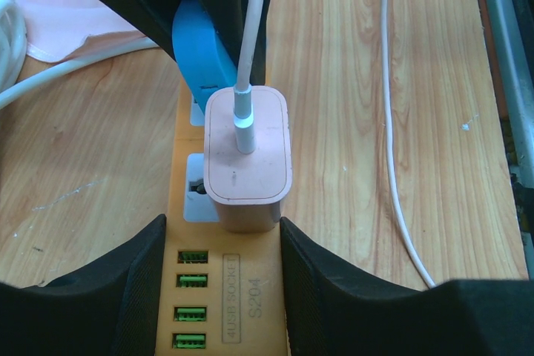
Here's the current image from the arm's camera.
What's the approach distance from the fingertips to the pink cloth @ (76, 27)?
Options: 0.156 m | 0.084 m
0.156 m
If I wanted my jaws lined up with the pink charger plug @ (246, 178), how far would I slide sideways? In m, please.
Right 0.007 m
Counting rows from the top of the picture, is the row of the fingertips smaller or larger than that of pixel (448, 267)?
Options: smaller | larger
smaller
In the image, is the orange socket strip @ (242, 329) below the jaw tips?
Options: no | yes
yes
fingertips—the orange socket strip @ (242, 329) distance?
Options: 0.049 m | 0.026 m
0.049 m
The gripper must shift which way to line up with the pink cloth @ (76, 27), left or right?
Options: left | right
left
